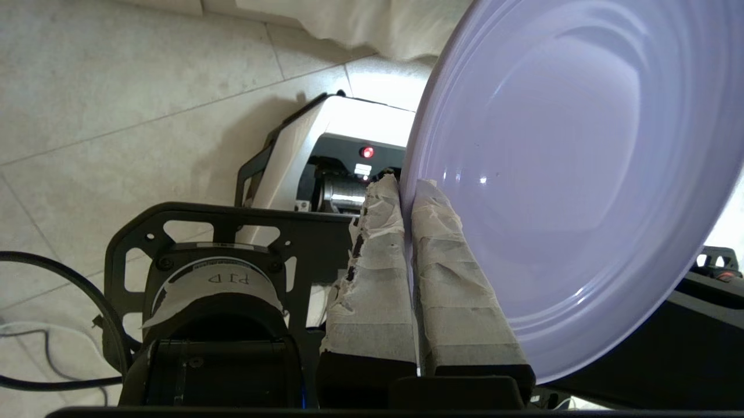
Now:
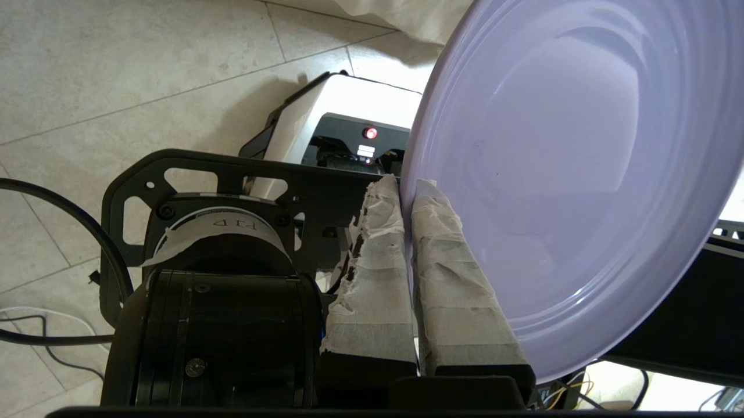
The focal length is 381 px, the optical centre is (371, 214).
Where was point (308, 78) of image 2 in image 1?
[306, 96]
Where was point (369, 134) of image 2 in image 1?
[366, 153]
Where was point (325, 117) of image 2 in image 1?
[322, 137]
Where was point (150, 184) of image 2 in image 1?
[150, 236]
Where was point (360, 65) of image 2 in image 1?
[358, 82]
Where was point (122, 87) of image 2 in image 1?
[125, 107]
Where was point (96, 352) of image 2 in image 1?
[97, 365]
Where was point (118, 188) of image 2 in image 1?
[121, 240]
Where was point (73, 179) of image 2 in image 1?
[76, 196]
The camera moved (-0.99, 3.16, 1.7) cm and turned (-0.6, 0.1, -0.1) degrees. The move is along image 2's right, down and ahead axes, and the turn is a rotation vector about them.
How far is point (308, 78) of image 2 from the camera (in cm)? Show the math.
Same point in image 1: (306, 96)
Lens distortion: small
Corrected for the turn = (306, 96) rotated by (0.6, -0.1, 0.1) degrees = (305, 91)
Shift in y = 91 - 78 = 13 px
Pixels from centre = 91 - 214 = -123 px
Depth = (focal length * move down - pixels from centre * move ahead) / shift = (381 * 3.16 - (-123) * 1.7) / 13 = (1203.96 - (-209.1)) / 13 = 1413.06 / 13 = 108.7 cm
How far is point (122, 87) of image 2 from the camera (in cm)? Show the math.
Same point in image 1: (125, 107)
Lens distortion: small
Corrected for the turn = (125, 107) rotated by (0.6, -0.1, 0.1) degrees = (124, 102)
Shift in y = 102 - 87 = 15 px
Pixels from centre = 102 - 214 = -112 px
Depth = (focal length * move down - pixels from centre * move ahead) / shift = (381 * 3.16 - (-112) * 1.7) / 15 = (1203.96 - (-190.4)) / 15 = 1394.36 / 15 = 93.0 cm
